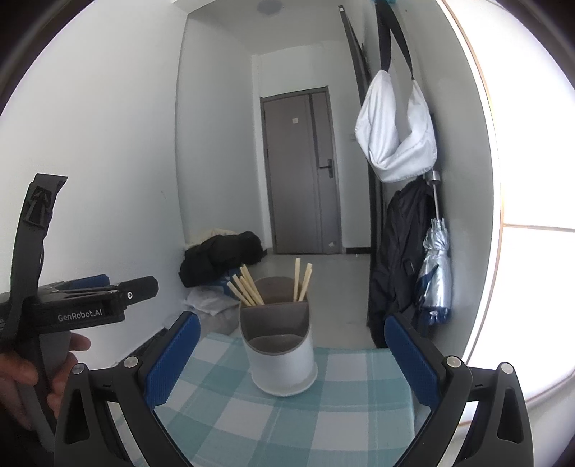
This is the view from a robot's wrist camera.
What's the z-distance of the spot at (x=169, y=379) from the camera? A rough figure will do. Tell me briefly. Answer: The distance from the camera to the spot at (x=169, y=379) is 0.07 m.
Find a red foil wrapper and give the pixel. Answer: I can't find the red foil wrapper in this picture.
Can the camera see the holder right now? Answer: Yep
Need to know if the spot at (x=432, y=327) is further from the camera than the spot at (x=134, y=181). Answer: Nope
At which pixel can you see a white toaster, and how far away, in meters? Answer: I can't tell, because I don't see any white toaster.
